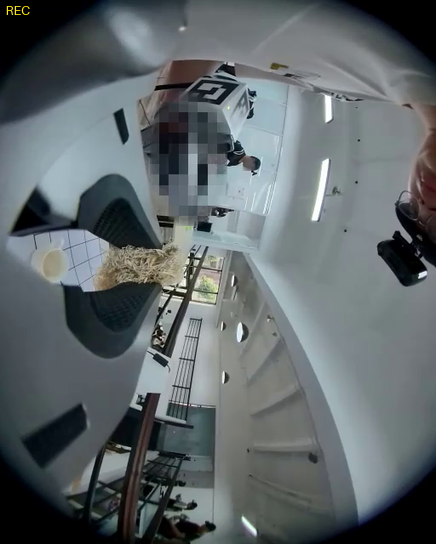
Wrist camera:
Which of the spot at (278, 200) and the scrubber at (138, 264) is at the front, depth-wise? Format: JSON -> {"answer": "scrubber at (138, 264)"}
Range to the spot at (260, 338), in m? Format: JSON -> {"answer_m": 4.29}
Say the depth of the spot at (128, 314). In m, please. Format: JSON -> {"answer_m": 0.06}
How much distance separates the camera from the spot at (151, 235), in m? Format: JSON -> {"answer_m": 0.08}
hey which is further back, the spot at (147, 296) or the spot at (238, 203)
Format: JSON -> {"answer": "spot at (238, 203)"}
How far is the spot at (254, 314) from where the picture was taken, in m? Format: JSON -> {"answer_m": 5.05}
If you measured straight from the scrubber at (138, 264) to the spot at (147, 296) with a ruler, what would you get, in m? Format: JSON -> {"answer_m": 0.03}
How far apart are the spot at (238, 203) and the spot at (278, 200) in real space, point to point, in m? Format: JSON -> {"answer_m": 1.02}
